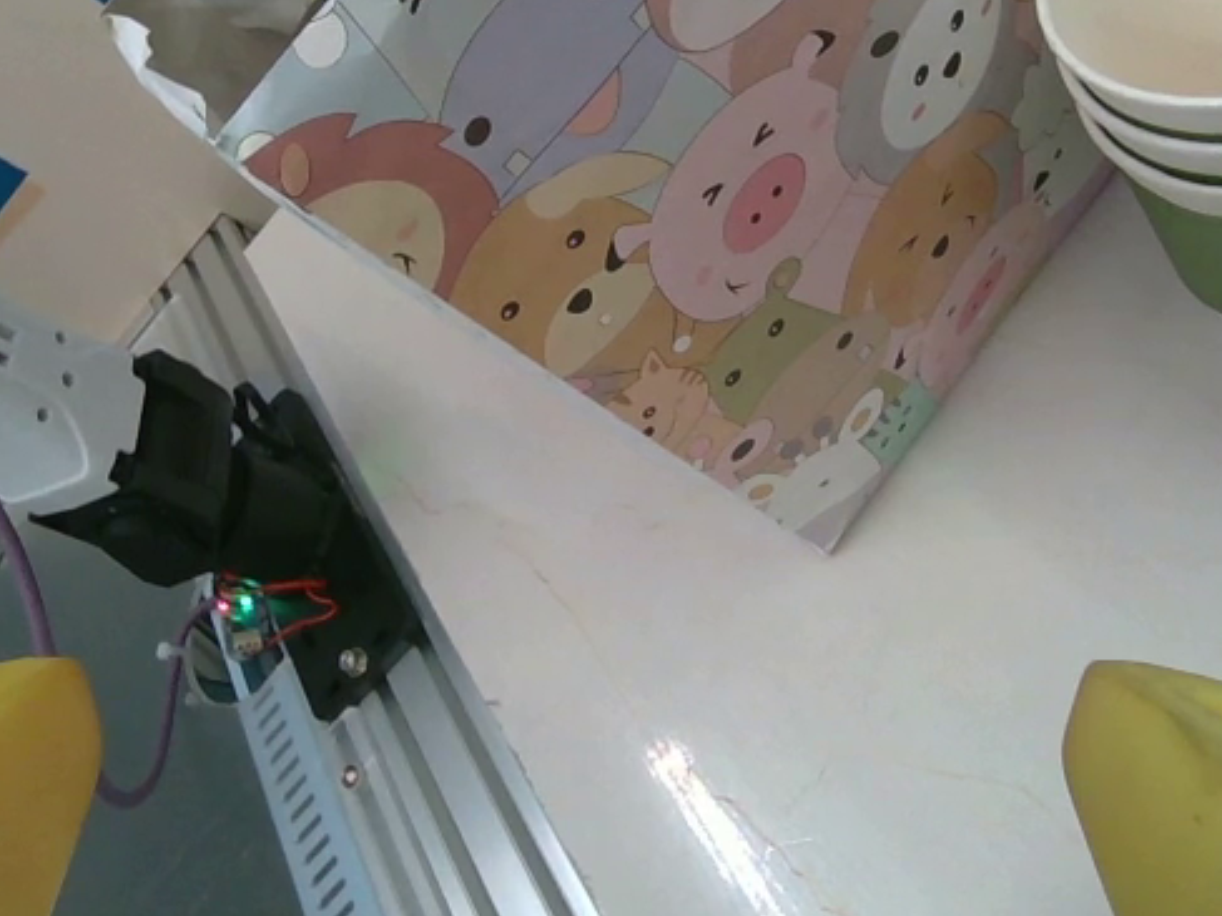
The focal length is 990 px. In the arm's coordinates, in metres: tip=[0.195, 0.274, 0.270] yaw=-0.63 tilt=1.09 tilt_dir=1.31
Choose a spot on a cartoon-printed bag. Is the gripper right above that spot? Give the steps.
Cartoon-printed bag: pixel (686, 89)
Going straight down, the gripper lands at: (1085, 844)
Error right in the image ~ -0.013 m
Error up in the image ~ 0.134 m
Image right, in the arm's axes = (cos(yaw), sin(yaw)) = (cos(-0.63), sin(-0.63)) = (0.808, -0.589)
Image up, in the arm's axes = (-sin(yaw), cos(yaw)) = (0.589, 0.808)
Move = error right * image right + error up * image up = -0.013 * (0.808, -0.589) + 0.134 * (0.589, 0.808) = (0.068, 0.116) m
Goal = tip + move = (0.195, 0.274) + (0.068, 0.116) = (0.263, 0.390) m
Length of the move = sqrt(0.068**2 + 0.116**2) = 0.134 m
Lined up (within 0.02 m)? 0.134 >= 0.02, so no
